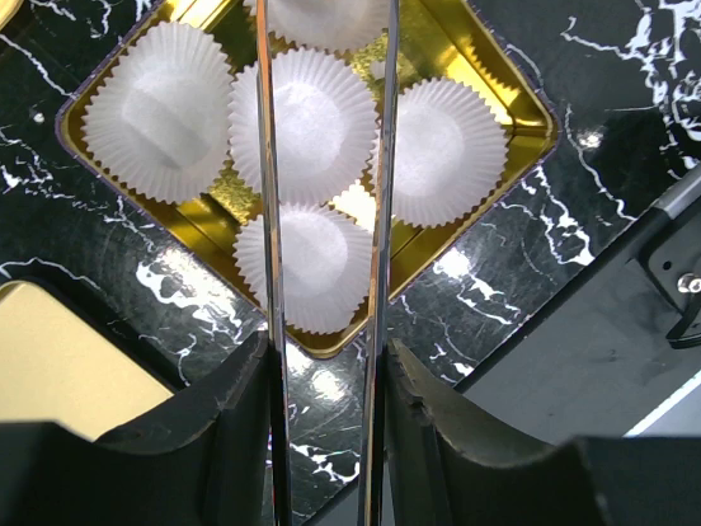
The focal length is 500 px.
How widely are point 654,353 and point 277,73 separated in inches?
12.19

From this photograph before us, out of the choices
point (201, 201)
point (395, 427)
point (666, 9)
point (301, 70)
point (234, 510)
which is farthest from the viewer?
point (666, 9)

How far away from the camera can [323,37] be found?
231mm

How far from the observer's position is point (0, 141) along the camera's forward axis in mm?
252

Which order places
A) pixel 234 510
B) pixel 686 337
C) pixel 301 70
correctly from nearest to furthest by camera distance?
pixel 234 510, pixel 301 70, pixel 686 337

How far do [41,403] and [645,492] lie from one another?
34.1 centimetres

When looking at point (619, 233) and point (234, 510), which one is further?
point (619, 233)

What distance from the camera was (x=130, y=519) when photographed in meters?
0.045

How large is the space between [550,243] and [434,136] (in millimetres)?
116

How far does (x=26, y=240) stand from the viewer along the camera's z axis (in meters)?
0.267

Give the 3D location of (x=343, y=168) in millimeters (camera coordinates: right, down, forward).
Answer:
(-4, -47, 246)

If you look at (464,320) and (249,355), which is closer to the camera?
(249,355)

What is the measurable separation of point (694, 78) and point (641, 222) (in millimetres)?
87

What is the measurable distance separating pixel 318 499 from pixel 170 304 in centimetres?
17.4

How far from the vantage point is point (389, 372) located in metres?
0.114

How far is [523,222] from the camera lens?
308 millimetres

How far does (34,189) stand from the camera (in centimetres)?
26.1

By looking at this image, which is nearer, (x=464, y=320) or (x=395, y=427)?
(x=395, y=427)

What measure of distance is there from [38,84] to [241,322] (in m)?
0.165

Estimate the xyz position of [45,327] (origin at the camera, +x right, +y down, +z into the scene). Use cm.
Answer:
(-17.7, 3.7, 27.8)

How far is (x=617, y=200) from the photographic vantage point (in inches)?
12.32

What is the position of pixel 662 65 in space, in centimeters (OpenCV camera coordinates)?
(18.0, -11.4, 29.3)

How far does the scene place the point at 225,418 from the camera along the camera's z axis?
8.0 centimetres
